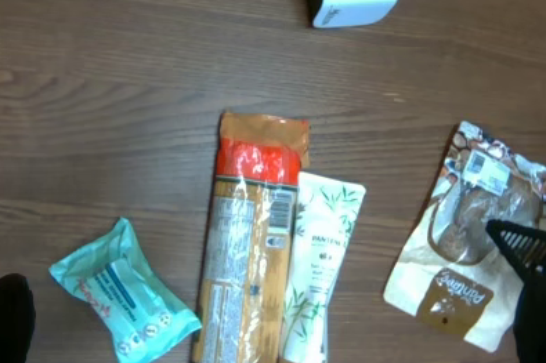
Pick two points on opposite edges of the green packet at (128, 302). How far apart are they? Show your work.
True size ≈ 12.5 cm
Edge pixels: (87, 244), (164, 352)
Apparent size = √((164 - 87)² + (352 - 244)²) = 133 px
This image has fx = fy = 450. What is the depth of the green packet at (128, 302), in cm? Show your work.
Distance from the camera = focal length × true size / apparent size = 450 × 12.5 / 133 = 42.3 cm
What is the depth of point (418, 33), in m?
0.55
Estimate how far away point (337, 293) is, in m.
0.49
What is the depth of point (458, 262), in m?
0.53
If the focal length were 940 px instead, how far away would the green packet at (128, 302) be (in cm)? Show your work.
Distance from the camera = focal length × true size / apparent size = 940 × 12.5 / 133 = 88.3 cm
